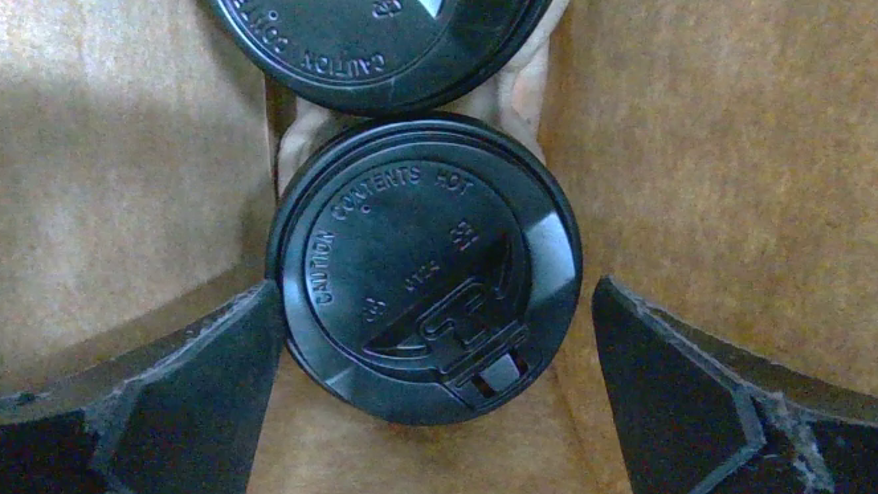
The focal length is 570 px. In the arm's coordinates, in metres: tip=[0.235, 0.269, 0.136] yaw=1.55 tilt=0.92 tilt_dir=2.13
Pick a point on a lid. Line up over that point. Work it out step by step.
Lid: at (424, 260)
Where the gripper would land: (437, 294)
Offset right in the image ≈ -0.006 m
Offset up in the image ≈ 0.013 m
Image right, in the arm's axes = (cos(yaw), sin(yaw)) = (cos(1.55), sin(1.55)) = (0.021, 1.000)
Image up, in the arm's axes = (-sin(yaw), cos(yaw)) = (-1.000, 0.021)
Move = offset right * image right + offset up * image up = -0.006 * (0.021, 1.000) + 0.013 * (-1.000, 0.021) = (-0.013, -0.006) m
New position = tip + move = (0.235, 0.269) + (-0.013, -0.006) = (0.222, 0.263) m
Length of the move = sqrt((-0.013)^2 + (-0.006)^2) = 0.014 m
Lined up to begin with (within 0.02 m)? 0.014 < 0.02, so yes
